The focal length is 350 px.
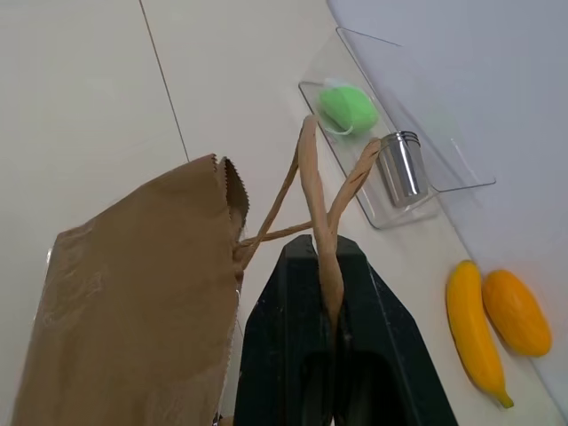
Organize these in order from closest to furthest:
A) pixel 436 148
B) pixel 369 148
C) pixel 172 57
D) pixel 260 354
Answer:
1. pixel 260 354
2. pixel 369 148
3. pixel 172 57
4. pixel 436 148

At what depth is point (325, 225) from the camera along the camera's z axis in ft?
0.242

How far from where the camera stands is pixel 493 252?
504mm

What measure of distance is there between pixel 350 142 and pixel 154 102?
0.833 feet

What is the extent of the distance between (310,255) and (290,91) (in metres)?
0.444

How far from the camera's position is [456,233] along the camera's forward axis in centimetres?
54.0

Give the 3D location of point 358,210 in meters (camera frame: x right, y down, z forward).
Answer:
(0.097, -0.004, 0.435)

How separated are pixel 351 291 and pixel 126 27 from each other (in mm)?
415

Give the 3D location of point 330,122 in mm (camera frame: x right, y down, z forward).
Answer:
(67, -122, 472)

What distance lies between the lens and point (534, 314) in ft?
1.440

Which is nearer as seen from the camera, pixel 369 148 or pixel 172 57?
pixel 369 148

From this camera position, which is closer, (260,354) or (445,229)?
(260,354)

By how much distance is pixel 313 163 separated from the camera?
7.6 centimetres

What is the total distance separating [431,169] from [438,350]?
0.933ft

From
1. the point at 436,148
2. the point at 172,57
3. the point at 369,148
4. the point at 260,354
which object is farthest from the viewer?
the point at 436,148

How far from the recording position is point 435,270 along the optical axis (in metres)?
0.464

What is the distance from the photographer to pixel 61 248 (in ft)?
0.613

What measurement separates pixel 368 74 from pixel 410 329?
1.454 feet

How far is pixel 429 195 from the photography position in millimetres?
444

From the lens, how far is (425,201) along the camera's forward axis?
0.452 m

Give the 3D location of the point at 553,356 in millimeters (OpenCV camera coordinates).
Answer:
(358, 188, 457)

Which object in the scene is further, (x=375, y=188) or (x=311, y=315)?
(x=375, y=188)

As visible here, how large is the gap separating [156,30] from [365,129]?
11.07 inches
